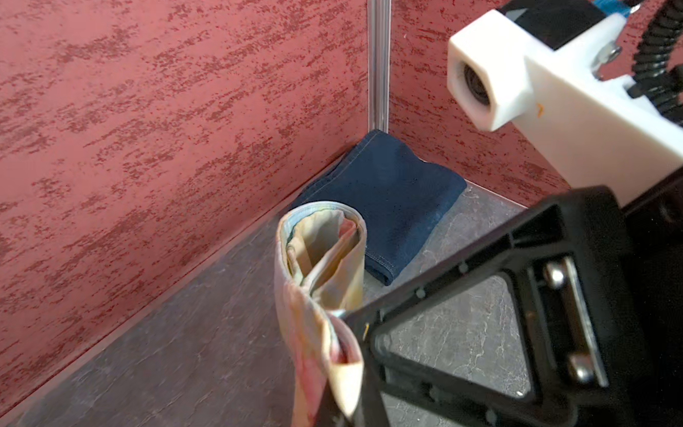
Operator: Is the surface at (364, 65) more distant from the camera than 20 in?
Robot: yes
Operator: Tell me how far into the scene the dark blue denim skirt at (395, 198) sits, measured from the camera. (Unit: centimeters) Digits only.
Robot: 58.3
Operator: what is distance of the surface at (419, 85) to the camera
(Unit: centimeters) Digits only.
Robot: 67.8
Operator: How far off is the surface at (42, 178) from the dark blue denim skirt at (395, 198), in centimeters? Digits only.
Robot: 45.5
